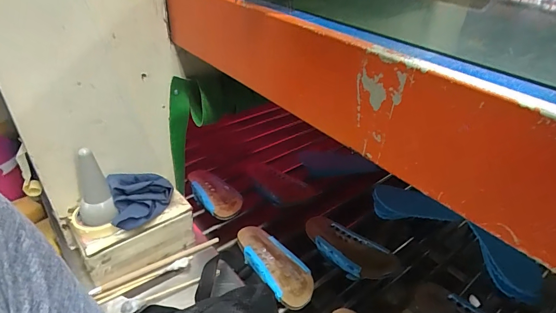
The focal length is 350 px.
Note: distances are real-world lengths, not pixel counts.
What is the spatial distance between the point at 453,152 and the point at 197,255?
552 mm

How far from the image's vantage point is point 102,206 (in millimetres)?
595

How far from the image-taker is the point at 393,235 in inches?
46.83

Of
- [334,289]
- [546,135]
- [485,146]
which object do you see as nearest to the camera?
[546,135]

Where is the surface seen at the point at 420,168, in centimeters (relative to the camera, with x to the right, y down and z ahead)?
(12.0, 1.0, 29.3)

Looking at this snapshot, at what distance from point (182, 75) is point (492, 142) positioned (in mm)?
525

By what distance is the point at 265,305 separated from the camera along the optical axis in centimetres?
55.1

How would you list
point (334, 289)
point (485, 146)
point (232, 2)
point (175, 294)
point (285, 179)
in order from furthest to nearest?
1. point (334, 289)
2. point (285, 179)
3. point (175, 294)
4. point (232, 2)
5. point (485, 146)

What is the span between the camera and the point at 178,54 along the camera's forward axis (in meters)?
0.63

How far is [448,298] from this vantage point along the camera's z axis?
25.70 inches

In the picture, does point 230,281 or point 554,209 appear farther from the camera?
point 230,281

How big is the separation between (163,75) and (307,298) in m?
0.47

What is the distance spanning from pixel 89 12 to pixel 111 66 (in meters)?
0.09

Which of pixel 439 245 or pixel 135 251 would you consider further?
pixel 439 245

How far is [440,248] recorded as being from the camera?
3.917 ft

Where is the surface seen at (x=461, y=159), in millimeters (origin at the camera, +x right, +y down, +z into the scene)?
(139, 3, 263)

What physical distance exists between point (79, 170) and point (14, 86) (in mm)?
150

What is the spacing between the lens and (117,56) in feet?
1.81

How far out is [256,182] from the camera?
96.7 cm

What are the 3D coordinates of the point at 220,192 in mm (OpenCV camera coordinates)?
(-141, 89, 853)

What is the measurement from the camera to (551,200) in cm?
22.4

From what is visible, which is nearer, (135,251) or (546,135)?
(546,135)

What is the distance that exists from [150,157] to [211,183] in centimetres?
21.9
